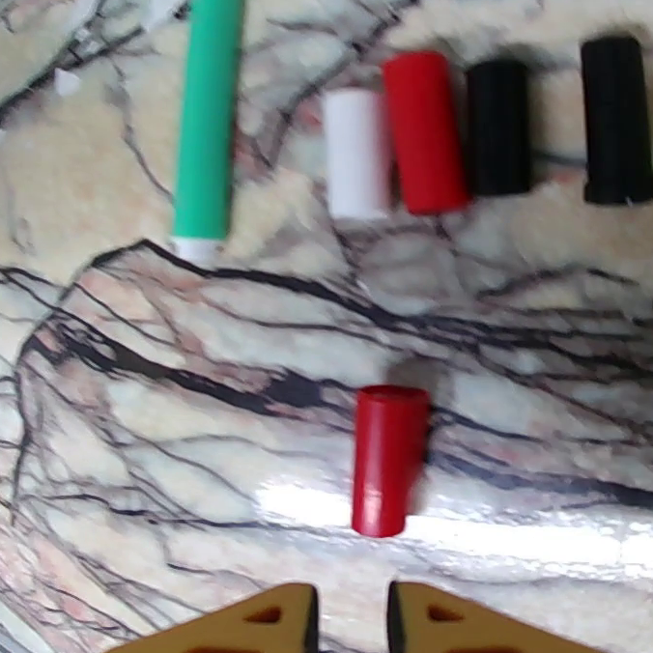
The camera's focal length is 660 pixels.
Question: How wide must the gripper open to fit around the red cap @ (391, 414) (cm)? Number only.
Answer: 1.6

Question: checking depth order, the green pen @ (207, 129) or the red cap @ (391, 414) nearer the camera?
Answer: red cap

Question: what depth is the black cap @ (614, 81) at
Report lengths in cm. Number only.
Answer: 13.2

